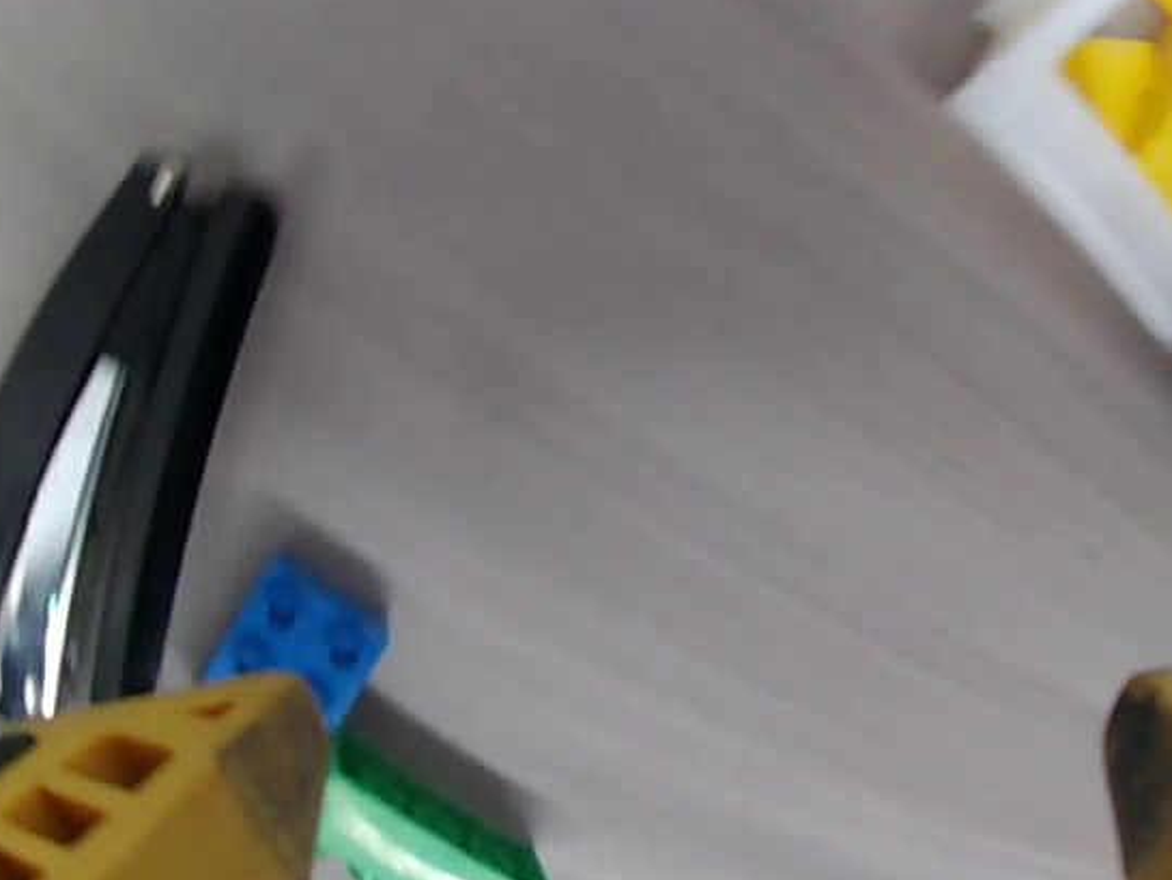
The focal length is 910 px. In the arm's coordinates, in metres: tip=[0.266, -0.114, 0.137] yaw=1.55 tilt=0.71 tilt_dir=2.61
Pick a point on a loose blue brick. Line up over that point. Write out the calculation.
Loose blue brick: at (295, 642)
Where the gripper would land: (491, 571)
Offset right in the picture: about -0.049 m
Offset up in the picture: about -0.014 m
Picture right, in the arm's axes = (cos(yaw), sin(yaw)) = (cos(1.55), sin(1.55)) = (0.021, 1.000)
Picture up, in the arm's axes = (-sin(yaw), cos(yaw)) = (-1.000, 0.021)
Move = offset right * picture right + offset up * picture up = -0.049 * (0.021, 1.000) + (-0.014) * (-1.000, 0.021) = (0.013, -0.049) m
Target = tip + move = (0.266, -0.114) + (0.013, -0.049) = (0.279, -0.163) m
Distance to move = sqrt(0.013^2 + (-0.049)^2) = 0.051 m
Already lined up (within 0.02 m)? 0.051 >= 0.02, so no
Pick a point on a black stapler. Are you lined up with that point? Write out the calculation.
Black stapler: at (76, 437)
Where the gripper would land: (491, 571)
Offset right in the picture: about -0.099 m
Offset up in the picture: about 0.029 m
Picture right, in the arm's axes = (cos(yaw), sin(yaw)) = (cos(1.55), sin(1.55)) = (0.021, 1.000)
Picture up, in the arm's axes = (-sin(yaw), cos(yaw)) = (-1.000, 0.021)
Move = offset right * picture right + offset up * picture up = -0.099 * (0.021, 1.000) + 0.029 * (-1.000, 0.021) = (-0.031, -0.098) m
Target = tip + move = (0.266, -0.114) + (-0.031, -0.098) = (0.235, -0.212) m
Distance to move = sqrt((-0.031)^2 + (-0.098)^2) = 0.103 m
Lined up (within 0.02 m)? 0.103 >= 0.02, so no
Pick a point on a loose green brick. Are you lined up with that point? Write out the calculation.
Loose green brick: at (441, 846)
Where the gripper would land: (491, 571)
Offset right in the picture: about -0.020 m
Offset up in the picture: about -0.061 m
Picture right, in the arm's axes = (cos(yaw), sin(yaw)) = (cos(1.55), sin(1.55)) = (0.021, 1.000)
Picture up, in the arm's axes = (-sin(yaw), cos(yaw)) = (-1.000, 0.021)
Move = offset right * picture right + offset up * picture up = -0.020 * (0.021, 1.000) + (-0.061) * (-1.000, 0.021) = (0.061, -0.021) m
Target = tip + move = (0.266, -0.114) + (0.061, -0.021) = (0.327, -0.135) m
Distance to move = sqrt(0.061^2 + (-0.021)^2) = 0.065 m
Lined up (within 0.02 m)? 0.065 >= 0.02, so no
